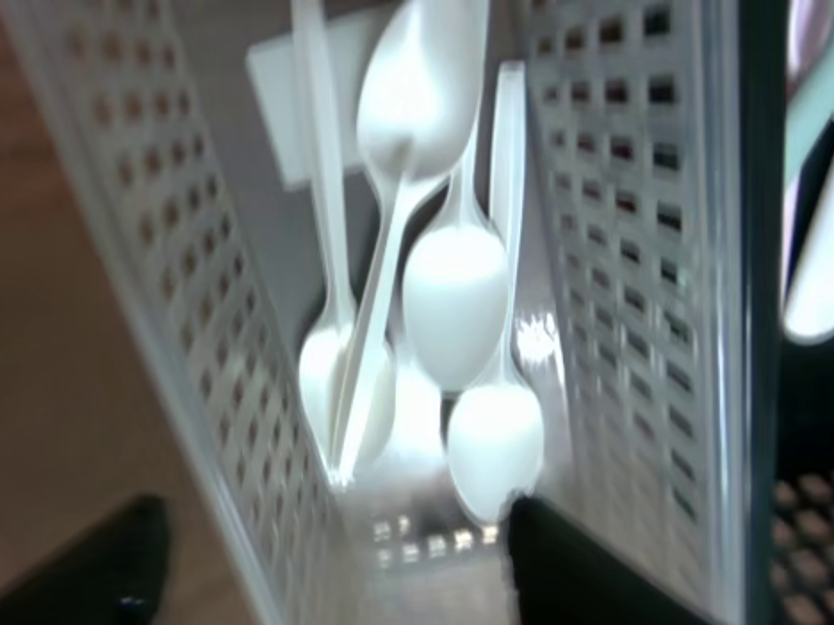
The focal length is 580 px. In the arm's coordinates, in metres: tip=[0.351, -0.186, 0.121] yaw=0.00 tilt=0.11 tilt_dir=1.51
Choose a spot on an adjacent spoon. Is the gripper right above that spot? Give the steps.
Adjacent spoon: pixel (330, 337)
Where the gripper would land: (328, 300)
Offset right in the image ≈ 0.001 m
Offset up in the image ≈ -0.014 m
Image right, in the arm's axes = (cos(yaw), sin(yaw)) = (cos(0.00), sin(0.00)) = (1.000, 0.000)
Image up, in the arm's axes = (-sin(yaw), cos(yaw)) = (0.000, 1.000)
Move = offset right × image right + offset up × image up = 0.001 × (1.000, 0.000) + (-0.014) × (0.000, 1.000) = (0.001, -0.014) m
Goal = tip + move = (0.351, -0.186) + (0.001, -0.014) = (0.352, -0.200) m
Length of the move = √(0.001² + (-0.014)²) = 0.014 m
Lined up (within 0.02 m)? 0.014 < 0.02, so yes
